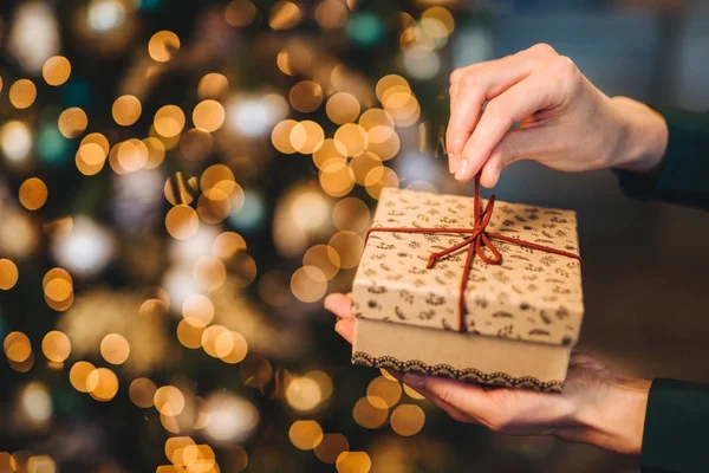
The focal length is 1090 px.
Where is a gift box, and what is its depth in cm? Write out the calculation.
Pixel: (468, 289)
Opposite edges: (357, 272), (581, 308)
Span in pixels = sqrt((581 - 357)^2 + (308 - 272)^2) = 227 px
Physical span: about 12.8 cm
Distance from the camera = focal length * physical span / span in pixels = 1090 * 12.8 / 227 = 61.5 cm
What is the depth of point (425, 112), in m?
0.772
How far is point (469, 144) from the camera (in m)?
0.625
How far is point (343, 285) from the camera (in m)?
0.874
